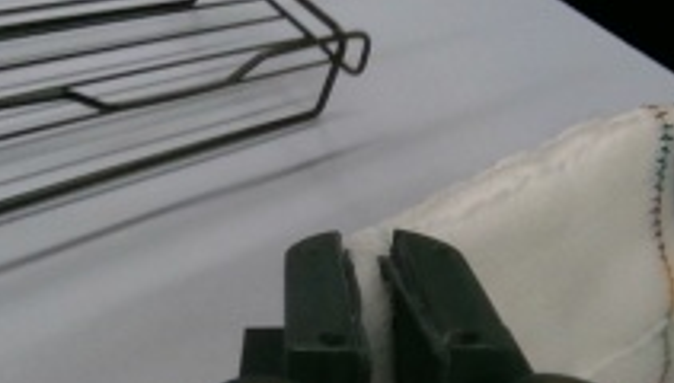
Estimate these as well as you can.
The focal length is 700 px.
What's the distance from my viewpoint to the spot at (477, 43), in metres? About 0.44 metres from the camera.
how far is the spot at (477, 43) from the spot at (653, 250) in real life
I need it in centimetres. approx 31 centimetres
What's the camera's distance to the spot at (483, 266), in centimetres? About 12 centimetres.
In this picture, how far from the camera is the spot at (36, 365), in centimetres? About 20 centimetres from the camera.
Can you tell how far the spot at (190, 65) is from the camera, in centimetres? The camera is 34 centimetres from the spot at (190, 65).
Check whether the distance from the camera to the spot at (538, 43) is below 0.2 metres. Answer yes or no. no
